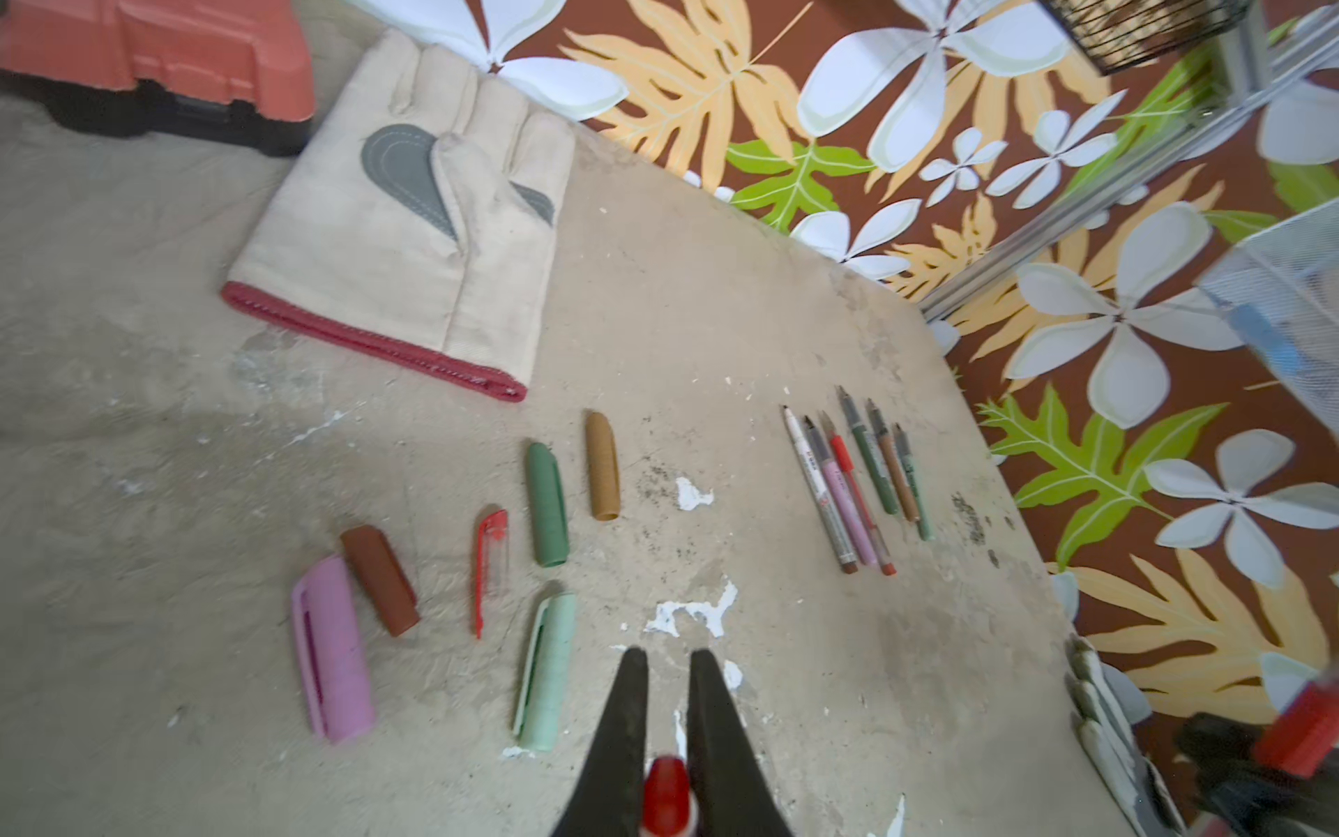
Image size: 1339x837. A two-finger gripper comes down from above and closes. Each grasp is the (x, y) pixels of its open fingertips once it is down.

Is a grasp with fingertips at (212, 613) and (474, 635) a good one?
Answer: No

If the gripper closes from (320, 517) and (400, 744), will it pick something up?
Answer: Yes

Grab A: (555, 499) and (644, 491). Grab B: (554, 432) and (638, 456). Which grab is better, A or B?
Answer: B

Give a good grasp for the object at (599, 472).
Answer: [[580, 396], [615, 549]]

